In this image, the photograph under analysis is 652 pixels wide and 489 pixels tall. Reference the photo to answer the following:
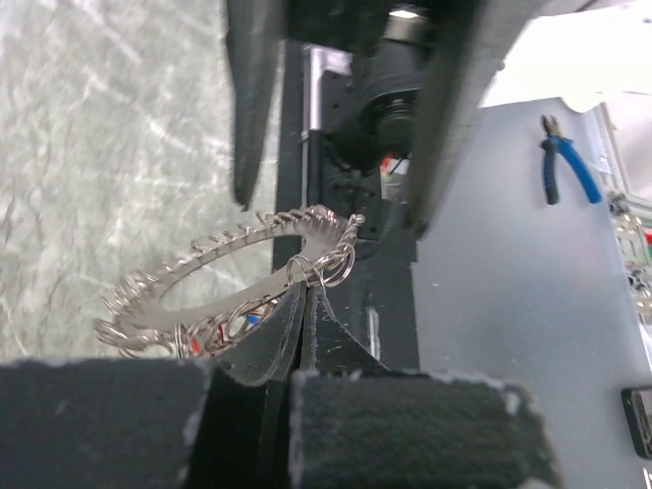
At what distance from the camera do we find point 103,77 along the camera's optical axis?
1.156ft

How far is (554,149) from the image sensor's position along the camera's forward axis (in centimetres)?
57.5

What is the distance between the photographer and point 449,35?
0.390ft

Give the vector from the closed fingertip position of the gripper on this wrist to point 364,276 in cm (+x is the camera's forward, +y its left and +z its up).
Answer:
(24.4, -4.5, -1.1)

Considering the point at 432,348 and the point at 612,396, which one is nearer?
the point at 432,348

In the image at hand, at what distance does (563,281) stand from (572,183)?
0.566ft

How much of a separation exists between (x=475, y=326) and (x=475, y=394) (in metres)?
0.433

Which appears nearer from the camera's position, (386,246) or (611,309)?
(386,246)

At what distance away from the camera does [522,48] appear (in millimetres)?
299

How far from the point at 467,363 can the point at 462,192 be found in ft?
0.671

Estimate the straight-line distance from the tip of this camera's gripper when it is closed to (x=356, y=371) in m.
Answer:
0.076

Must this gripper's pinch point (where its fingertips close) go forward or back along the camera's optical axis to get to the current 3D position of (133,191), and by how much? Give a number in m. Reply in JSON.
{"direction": "forward", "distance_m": 0.183}

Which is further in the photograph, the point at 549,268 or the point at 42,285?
the point at 549,268

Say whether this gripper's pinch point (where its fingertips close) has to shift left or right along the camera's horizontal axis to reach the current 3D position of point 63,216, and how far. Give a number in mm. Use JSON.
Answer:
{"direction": "left", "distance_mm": 196}

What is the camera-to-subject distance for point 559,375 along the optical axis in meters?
0.462

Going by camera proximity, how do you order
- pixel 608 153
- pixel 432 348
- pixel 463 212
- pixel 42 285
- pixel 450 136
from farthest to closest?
1. pixel 608 153
2. pixel 463 212
3. pixel 432 348
4. pixel 42 285
5. pixel 450 136

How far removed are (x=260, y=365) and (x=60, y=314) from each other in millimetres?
275

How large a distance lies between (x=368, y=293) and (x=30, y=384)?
14.34 inches

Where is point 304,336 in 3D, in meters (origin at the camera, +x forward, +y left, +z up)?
(0.097, 0.005, -0.022)

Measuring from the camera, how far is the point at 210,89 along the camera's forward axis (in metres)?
0.394

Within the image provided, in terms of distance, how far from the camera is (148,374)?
3.4cm

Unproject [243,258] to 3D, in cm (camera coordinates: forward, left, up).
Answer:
(35.3, 7.1, -1.0)

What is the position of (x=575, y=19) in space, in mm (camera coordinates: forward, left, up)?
(303, -193, 175)

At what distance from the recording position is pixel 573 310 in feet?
1.669

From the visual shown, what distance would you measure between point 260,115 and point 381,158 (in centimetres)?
30.1

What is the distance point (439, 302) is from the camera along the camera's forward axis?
42.2cm

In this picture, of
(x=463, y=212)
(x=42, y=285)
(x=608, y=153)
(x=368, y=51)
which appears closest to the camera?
(x=368, y=51)
